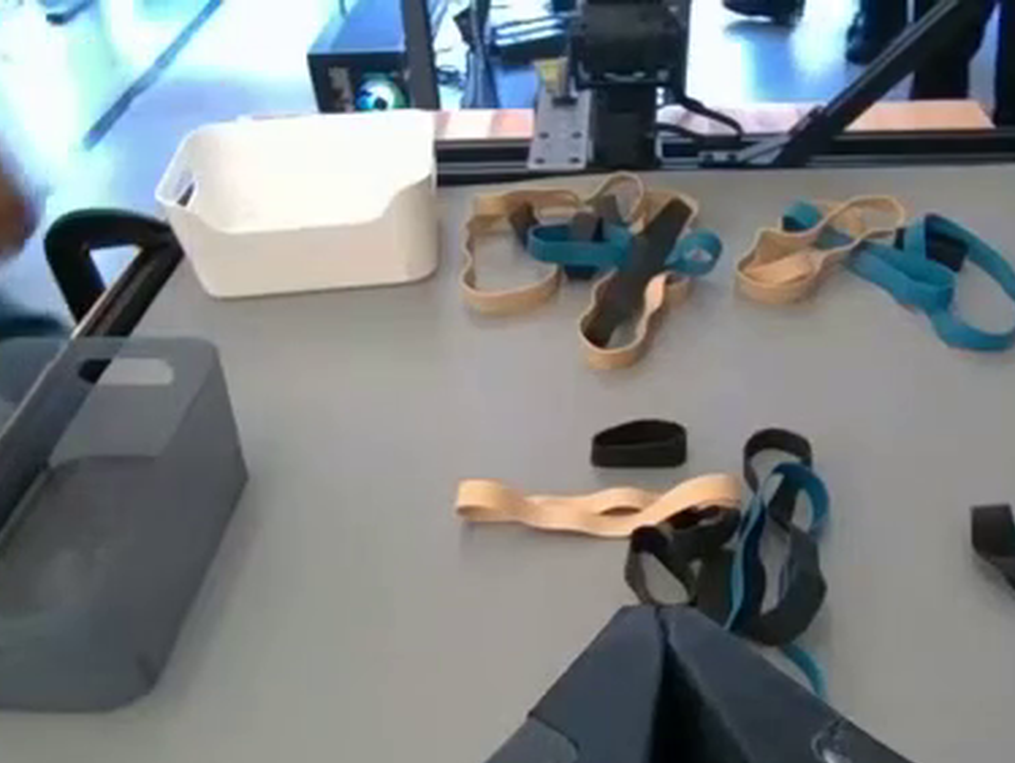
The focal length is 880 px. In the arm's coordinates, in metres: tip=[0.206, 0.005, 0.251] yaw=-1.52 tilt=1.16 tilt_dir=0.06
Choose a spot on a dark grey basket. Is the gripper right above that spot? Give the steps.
Dark grey basket: pixel (52, 639)
Where the gripper would land: below the picture
Offset right in the picture ≈ -0.233 m
Offset up in the picture ≈ 0.158 m
Picture right, in the arm's axes = (cos(yaw), sin(yaw)) = (cos(-1.52), sin(-1.52)) = (0.051, -0.999)
Picture up, in the arm's axes = (-sin(yaw), cos(yaw)) = (0.999, 0.051)
Move = offset right * picture right + offset up * picture up = -0.233 * (0.051, -0.999) + 0.158 * (0.999, 0.051) = (0.146, 0.241) m
Target = tip + move = (0.206, 0.005) + (0.146, 0.241) = (0.352, 0.246) m
Distance to move = sqrt(0.146^2 + 0.241^2) = 0.282 m
Lined up (within 0.02 m)? 0.282 >= 0.02, so no
